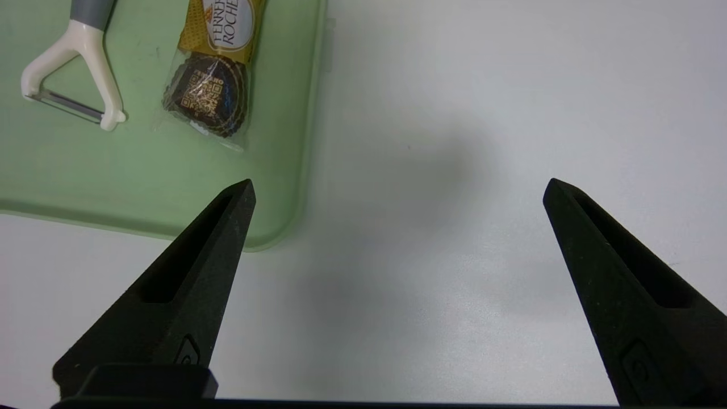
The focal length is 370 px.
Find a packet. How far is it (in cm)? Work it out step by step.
Pixel: (205, 98)
Endpoints: (172, 64), (251, 74)
Apparent size = √((251 - 172)² + (74 - 64)²) = 80 px
Actual size ≈ 4.4 cm
Distance = focal length · actual size / apparent size = 370 · 4.4 / 80 = 20.4 cm
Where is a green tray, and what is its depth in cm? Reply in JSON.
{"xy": [129, 179], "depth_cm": 23.8}
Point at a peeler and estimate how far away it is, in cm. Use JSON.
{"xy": [82, 38], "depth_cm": 22.4}
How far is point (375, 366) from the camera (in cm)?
22.4
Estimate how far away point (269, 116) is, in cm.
22.3
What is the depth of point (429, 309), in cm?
21.8
